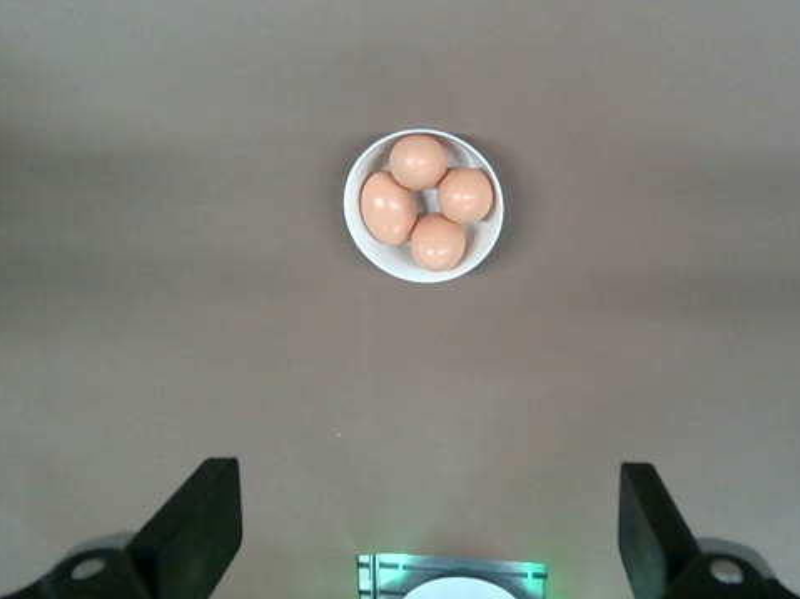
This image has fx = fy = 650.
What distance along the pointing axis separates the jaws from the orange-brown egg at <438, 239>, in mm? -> ~324 millimeters
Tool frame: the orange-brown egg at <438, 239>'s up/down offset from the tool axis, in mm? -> 24 millimeters up
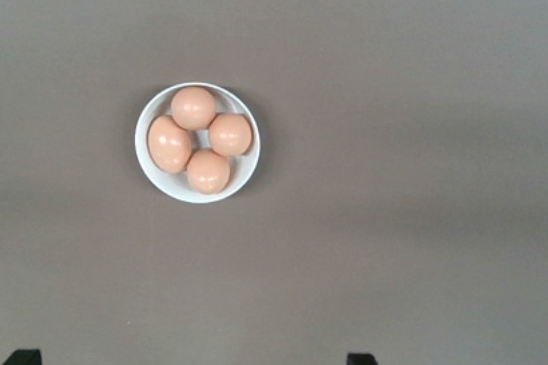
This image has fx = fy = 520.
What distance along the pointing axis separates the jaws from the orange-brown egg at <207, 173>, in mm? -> ~335 millimeters
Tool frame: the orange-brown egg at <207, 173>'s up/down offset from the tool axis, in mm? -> 24 millimeters up
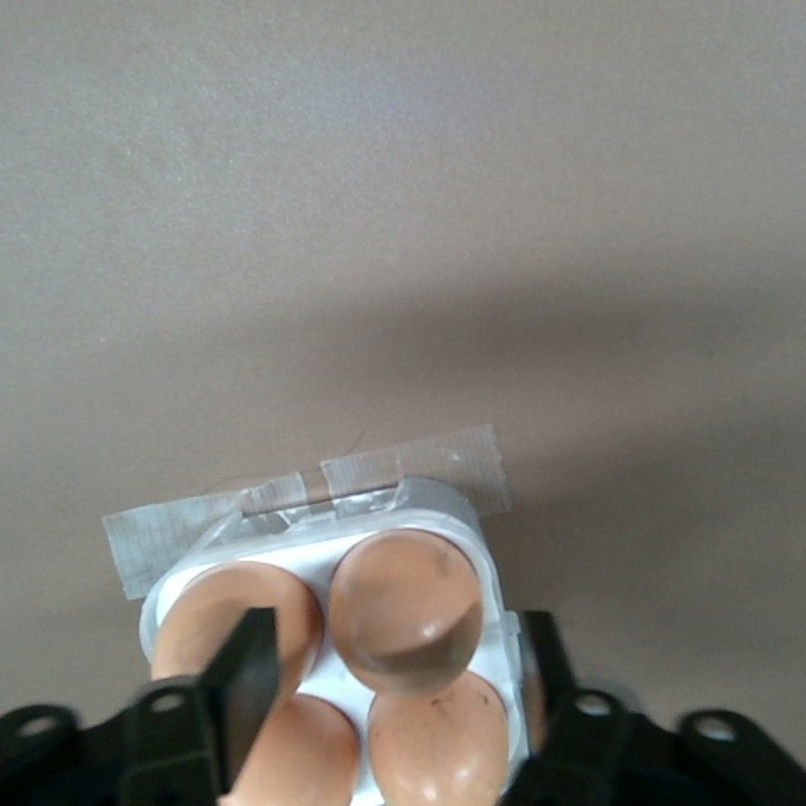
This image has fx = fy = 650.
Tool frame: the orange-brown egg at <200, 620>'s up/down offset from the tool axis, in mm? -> 6 millimeters up
